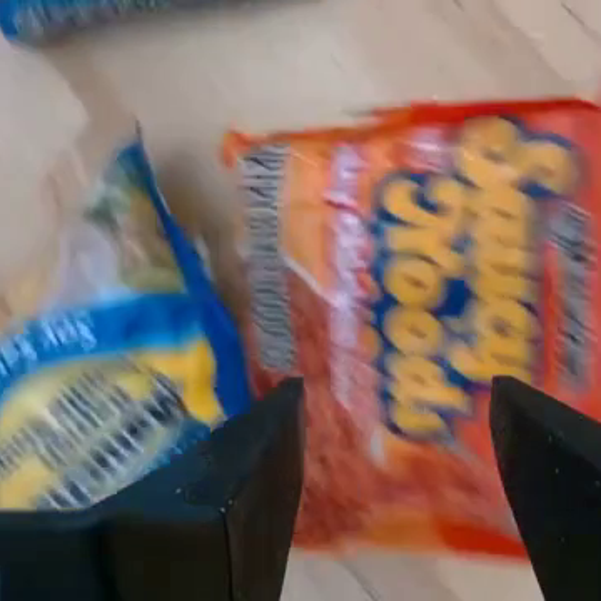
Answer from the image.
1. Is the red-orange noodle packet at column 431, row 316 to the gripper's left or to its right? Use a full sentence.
Relative to the gripper, the red-orange noodle packet at column 431, row 316 is on the right.
